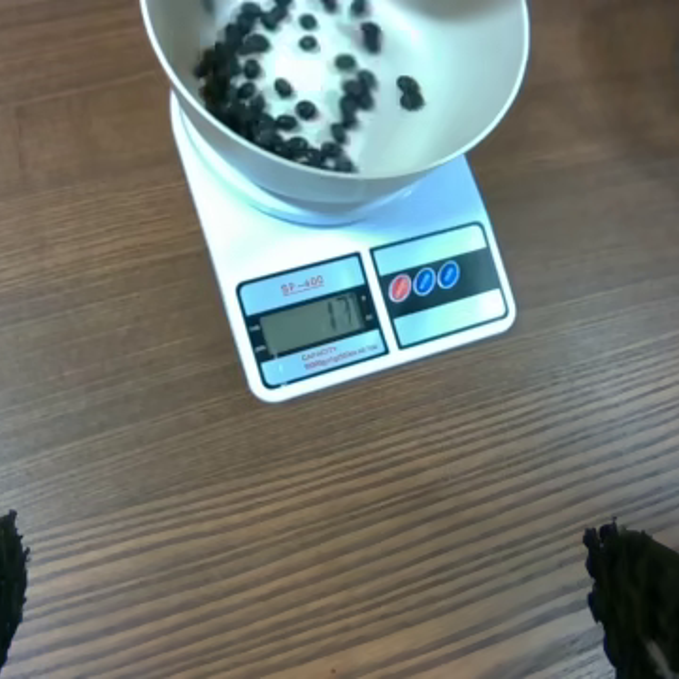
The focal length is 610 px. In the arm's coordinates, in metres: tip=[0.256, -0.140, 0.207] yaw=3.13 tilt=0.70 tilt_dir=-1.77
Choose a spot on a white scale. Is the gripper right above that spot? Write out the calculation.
White scale: at (361, 293)
Spot straight below the gripper: (250, 505)
Error right in the image ≈ 0.053 m
Error up in the image ≈ 0.108 m
Image right, in the arm's axes = (cos(yaw), sin(yaw)) = (cos(3.13), sin(3.13)) = (-1.000, 0.012)
Image up, in the arm's axes = (-sin(yaw), cos(yaw)) = (-0.012, -1.000)
Move = error right * image right + error up * image up = 0.053 * (-1.000, 0.012) + 0.108 * (-0.012, -1.000) = (-0.054, -0.107) m
Goal = tip + move = (0.256, -0.140) + (-0.054, -0.107) = (0.202, -0.247) m
Length of the move = sqrt((-0.054)^2 + (-0.107)^2) = 0.120 m
Lined up (within 0.02 m)? 0.120 >= 0.02, so no
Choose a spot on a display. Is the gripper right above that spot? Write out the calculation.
Display: at (327, 319)
Spot straight below the gripper: (250, 505)
Error right in the image ≈ 0.035 m
Error up in the image ≈ 0.092 m
Image right, in the arm's axes = (cos(yaw), sin(yaw)) = (cos(3.13), sin(3.13)) = (-1.000, 0.012)
Image up, in the arm's axes = (-sin(yaw), cos(yaw)) = (-0.012, -1.000)
Move = error right * image right + error up * image up = 0.035 * (-1.000, 0.012) + 0.092 * (-0.012, -1.000) = (-0.036, -0.092) m
Goal = tip + move = (0.256, -0.140) + (-0.036, -0.092) = (0.220, -0.232) m
Length of the move = sqrt((-0.036)^2 + (-0.092)^2) = 0.099 m
Lined up (within 0.02 m)? 0.099 >= 0.02, so no
